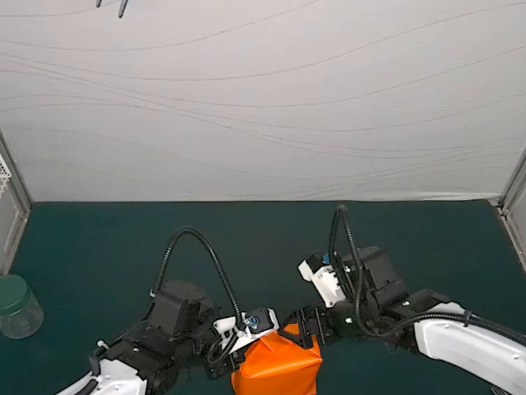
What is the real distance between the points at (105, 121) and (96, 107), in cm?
3.5
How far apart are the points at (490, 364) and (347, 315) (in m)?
0.244
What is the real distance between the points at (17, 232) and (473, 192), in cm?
114.8
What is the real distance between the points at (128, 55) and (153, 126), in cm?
16.6
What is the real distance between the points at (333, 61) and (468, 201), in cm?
55.6
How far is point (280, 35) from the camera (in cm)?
94.3
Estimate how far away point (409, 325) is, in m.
0.642
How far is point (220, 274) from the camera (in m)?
0.726
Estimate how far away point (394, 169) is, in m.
1.211
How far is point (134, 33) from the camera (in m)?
0.934
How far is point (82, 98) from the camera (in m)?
1.047
